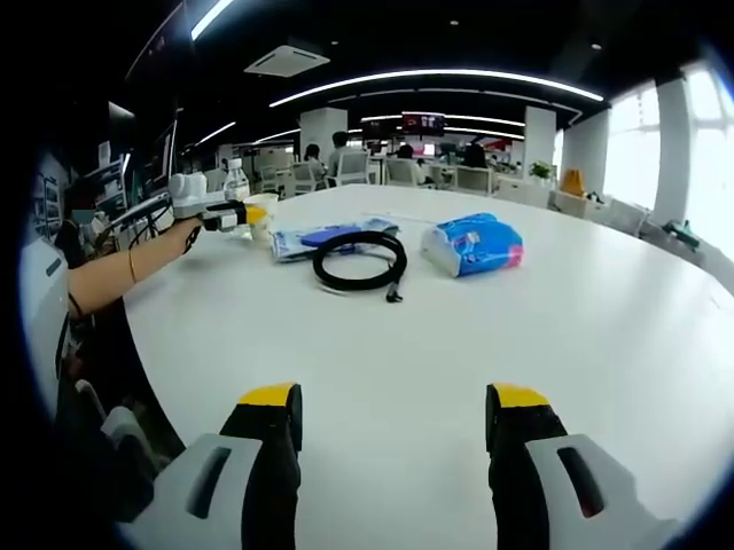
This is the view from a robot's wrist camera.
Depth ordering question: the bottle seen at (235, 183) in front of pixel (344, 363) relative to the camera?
no
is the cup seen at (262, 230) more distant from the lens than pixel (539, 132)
no
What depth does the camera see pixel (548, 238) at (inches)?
18.9 in
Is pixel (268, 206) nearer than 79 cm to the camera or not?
yes
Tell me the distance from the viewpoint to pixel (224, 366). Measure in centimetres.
16.6 cm
